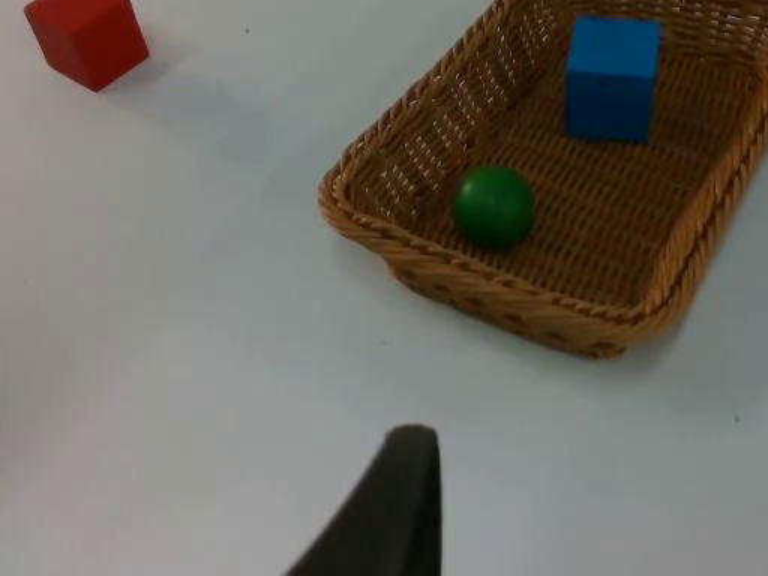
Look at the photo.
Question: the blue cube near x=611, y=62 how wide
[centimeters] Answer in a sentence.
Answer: The true width of the blue cube near x=611, y=62 is 4.9 centimetres.

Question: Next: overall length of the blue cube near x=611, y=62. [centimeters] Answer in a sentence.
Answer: The longest visible dimension of the blue cube near x=611, y=62 is 6.9 centimetres.

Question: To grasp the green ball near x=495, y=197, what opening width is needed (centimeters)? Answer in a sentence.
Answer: Side to side, the width of the green ball near x=495, y=197 is about 4.2 centimetres.

